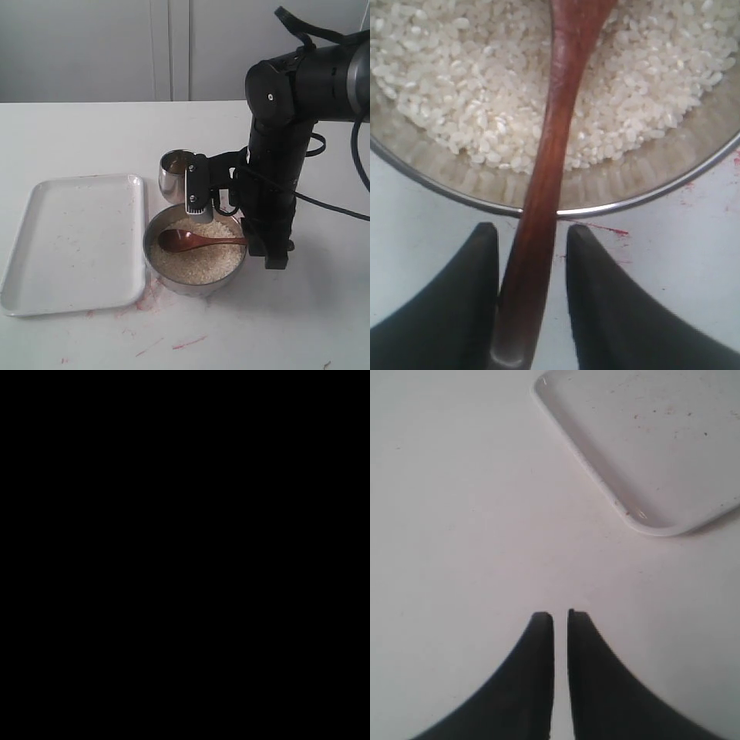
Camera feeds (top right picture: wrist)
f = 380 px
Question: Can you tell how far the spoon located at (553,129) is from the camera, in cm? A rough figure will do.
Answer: Around 11 cm.

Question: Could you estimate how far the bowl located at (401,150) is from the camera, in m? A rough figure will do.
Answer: Around 0.12 m.

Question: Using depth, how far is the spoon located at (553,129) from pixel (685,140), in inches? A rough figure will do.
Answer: Around 2 in.

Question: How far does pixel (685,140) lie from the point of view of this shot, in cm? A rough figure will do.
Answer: Around 13 cm.

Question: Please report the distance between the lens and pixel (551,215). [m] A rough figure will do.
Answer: Around 0.11 m.

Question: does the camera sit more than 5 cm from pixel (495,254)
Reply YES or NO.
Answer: YES.

